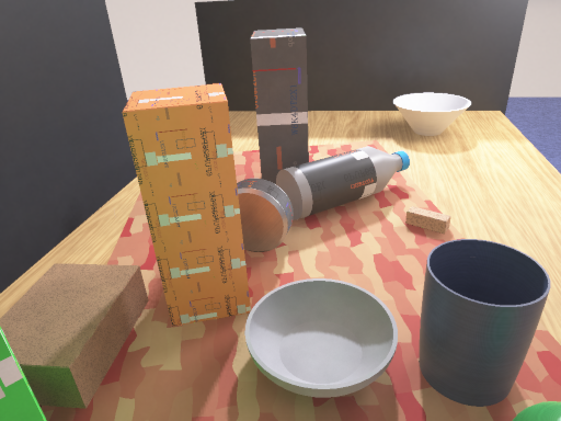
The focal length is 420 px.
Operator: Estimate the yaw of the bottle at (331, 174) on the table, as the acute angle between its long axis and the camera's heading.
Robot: 62°
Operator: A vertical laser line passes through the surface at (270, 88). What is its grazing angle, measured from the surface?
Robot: 0°
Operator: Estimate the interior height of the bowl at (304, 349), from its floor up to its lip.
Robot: 1 inch
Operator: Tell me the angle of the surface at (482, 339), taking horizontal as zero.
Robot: 89°
